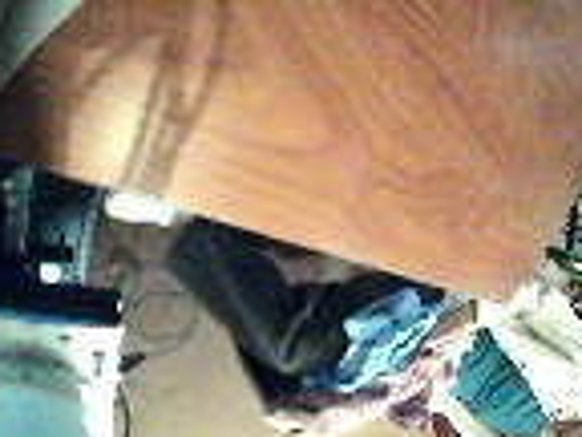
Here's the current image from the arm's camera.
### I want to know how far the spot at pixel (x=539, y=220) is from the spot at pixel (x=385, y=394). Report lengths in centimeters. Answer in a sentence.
It comes to 40.6 centimetres.

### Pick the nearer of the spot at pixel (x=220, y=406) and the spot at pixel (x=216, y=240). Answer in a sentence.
Pretty sure it's the spot at pixel (x=216, y=240).

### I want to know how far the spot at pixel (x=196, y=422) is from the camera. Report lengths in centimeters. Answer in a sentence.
The spot at pixel (x=196, y=422) sits about 136.1 centimetres away.

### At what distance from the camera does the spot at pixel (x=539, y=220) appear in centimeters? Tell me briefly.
29.5 centimetres.

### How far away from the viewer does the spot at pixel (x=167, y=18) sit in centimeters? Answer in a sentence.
The camera is 9.5 centimetres from the spot at pixel (x=167, y=18).

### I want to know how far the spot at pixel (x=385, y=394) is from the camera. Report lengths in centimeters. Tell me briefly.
48.6 centimetres or so.

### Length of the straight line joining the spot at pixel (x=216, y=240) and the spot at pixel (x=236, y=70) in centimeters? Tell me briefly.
Roughly 59.9 centimetres in a straight line.

